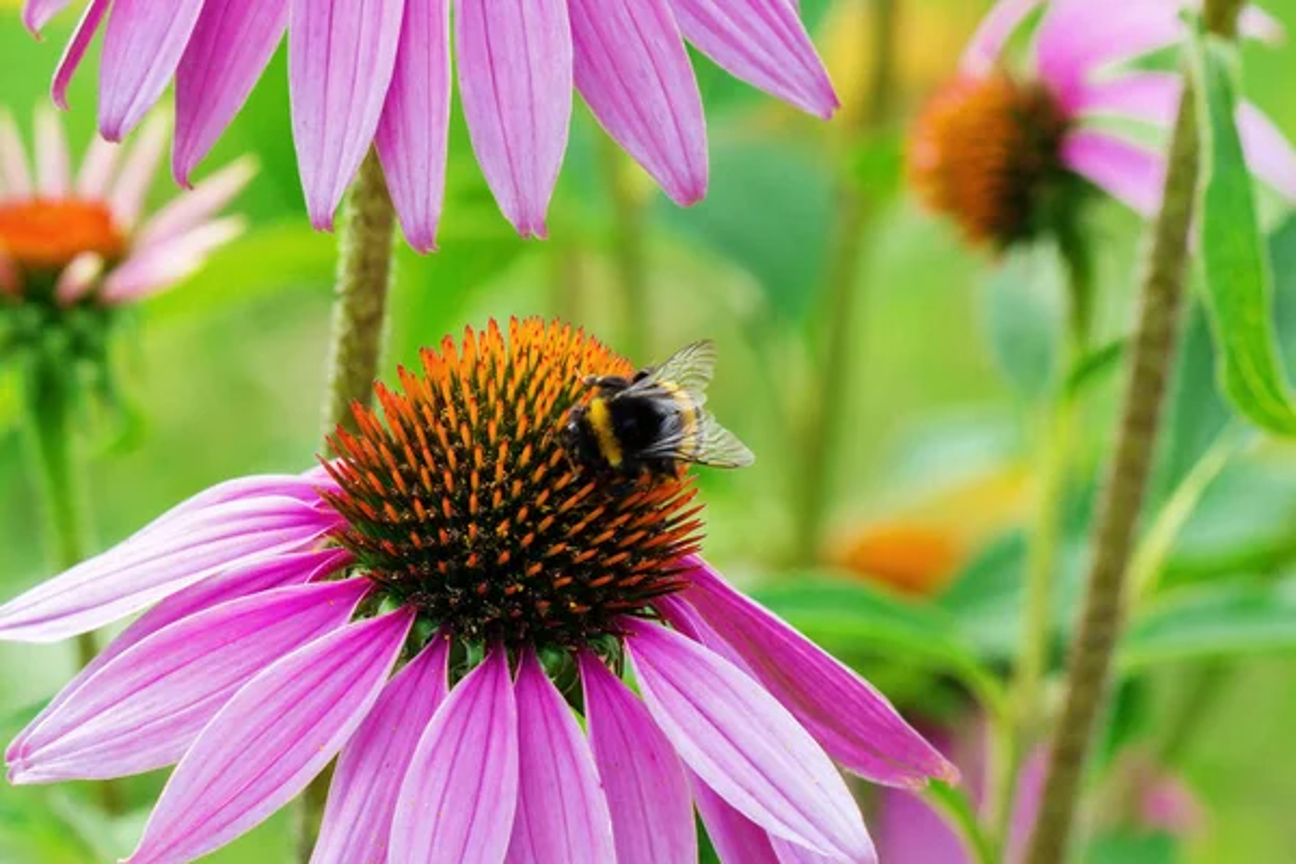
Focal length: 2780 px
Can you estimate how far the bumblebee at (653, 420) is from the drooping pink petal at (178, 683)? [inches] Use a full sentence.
In the real scene, the drooping pink petal at (178, 683) and the bumblebee at (653, 420) are separated by 2.4 inches, point to point.

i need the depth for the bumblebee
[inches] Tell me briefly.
The depth of the bumblebee is 11.1 inches.

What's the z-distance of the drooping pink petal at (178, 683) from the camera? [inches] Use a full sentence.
The distance between the camera and the drooping pink petal at (178, 683) comes out to 9.6 inches.

